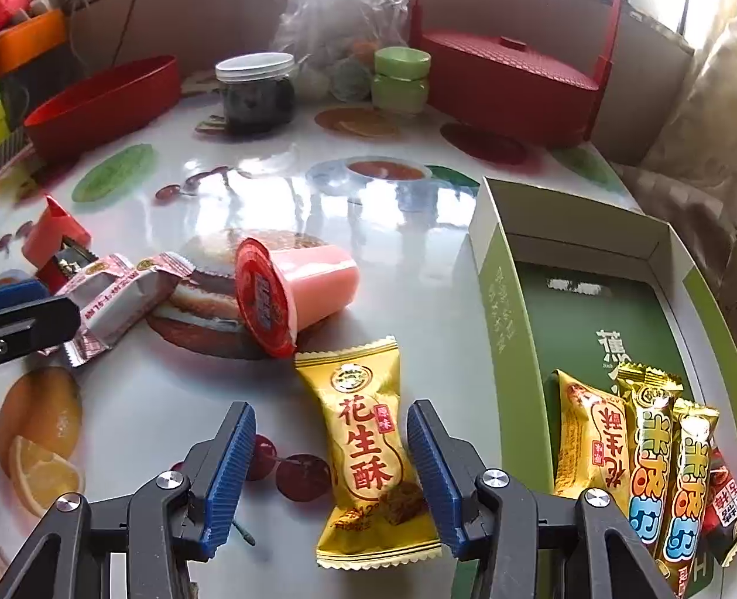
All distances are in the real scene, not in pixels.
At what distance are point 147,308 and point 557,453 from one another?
0.624ft

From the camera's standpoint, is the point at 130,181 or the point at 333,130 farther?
the point at 333,130

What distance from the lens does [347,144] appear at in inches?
10.37

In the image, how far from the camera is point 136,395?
12.5 centimetres

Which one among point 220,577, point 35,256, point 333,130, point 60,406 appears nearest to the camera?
point 220,577

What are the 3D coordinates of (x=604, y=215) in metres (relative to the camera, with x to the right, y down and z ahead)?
(0.144, -0.052, 0.180)

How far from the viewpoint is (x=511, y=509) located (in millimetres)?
65

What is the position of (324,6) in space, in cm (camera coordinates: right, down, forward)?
(-3.4, -29.7, 27.2)

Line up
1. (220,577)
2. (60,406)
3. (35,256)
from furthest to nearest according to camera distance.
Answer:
(35,256), (60,406), (220,577)

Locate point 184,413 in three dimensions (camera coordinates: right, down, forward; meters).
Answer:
(-0.071, 0.045, 0.123)

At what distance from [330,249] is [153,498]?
0.11 metres

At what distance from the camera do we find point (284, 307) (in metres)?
0.12

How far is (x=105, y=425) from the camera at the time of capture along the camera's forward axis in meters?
0.11

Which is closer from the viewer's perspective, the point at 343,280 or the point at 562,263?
the point at 343,280

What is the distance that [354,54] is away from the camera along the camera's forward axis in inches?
12.05

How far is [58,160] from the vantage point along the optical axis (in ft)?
0.87

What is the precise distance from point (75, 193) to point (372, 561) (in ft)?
1.08

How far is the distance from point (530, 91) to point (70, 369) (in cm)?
39.6

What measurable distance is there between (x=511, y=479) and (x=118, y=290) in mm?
168

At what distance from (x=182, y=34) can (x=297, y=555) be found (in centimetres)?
66.9

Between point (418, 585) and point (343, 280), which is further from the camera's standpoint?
point (343, 280)

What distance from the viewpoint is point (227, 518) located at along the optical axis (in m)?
0.07

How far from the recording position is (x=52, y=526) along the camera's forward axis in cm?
4.2
